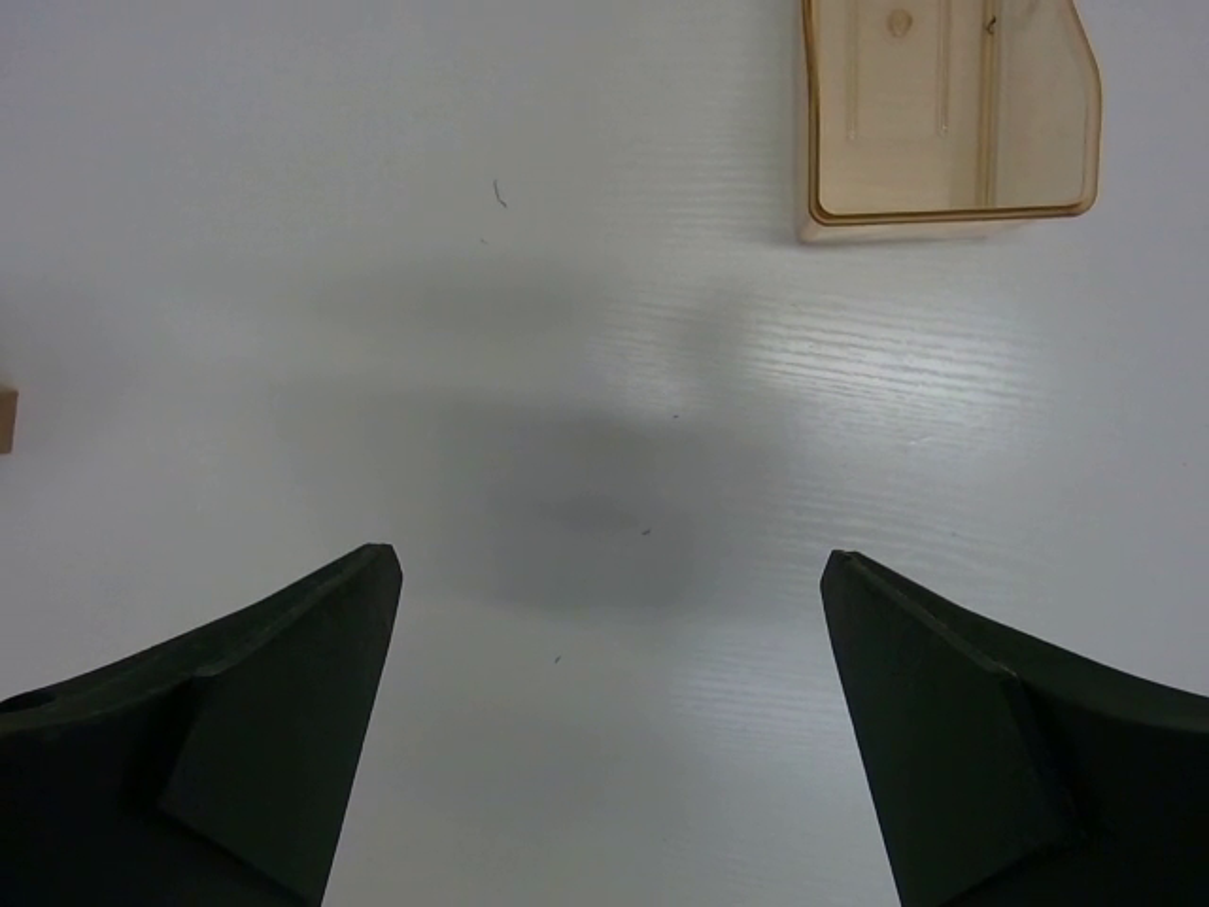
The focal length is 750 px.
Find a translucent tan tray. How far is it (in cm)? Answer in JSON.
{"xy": [951, 112], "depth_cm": 26.5}
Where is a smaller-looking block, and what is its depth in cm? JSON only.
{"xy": [6, 392], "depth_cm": 32.5}
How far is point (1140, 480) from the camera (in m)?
0.28
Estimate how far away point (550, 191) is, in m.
0.29
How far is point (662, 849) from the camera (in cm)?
32.1
